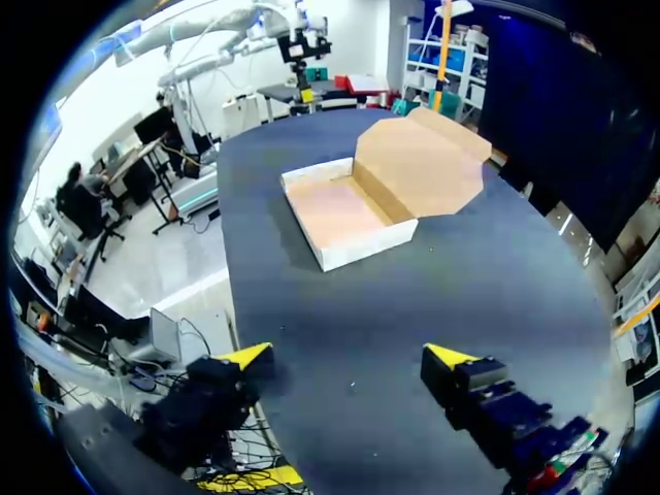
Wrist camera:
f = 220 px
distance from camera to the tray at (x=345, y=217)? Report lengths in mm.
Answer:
343 mm
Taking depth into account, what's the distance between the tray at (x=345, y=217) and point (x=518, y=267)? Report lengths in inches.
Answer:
12.5 in
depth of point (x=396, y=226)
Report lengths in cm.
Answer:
27.8 cm
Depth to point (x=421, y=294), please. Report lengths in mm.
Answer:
265 mm
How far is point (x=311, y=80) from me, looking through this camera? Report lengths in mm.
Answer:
1531 mm
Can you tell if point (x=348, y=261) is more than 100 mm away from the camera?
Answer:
Yes
